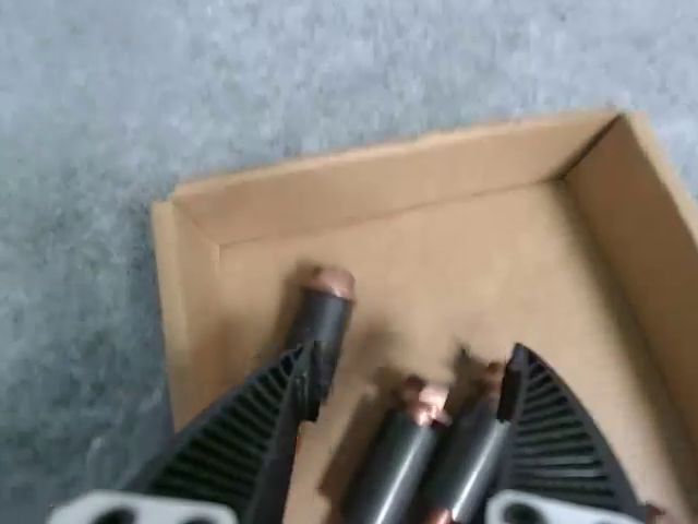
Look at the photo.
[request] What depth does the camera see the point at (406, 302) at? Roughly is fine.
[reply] 17cm.
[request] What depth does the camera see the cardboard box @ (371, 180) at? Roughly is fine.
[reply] 16cm.
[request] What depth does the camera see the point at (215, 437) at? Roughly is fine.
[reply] 9cm.
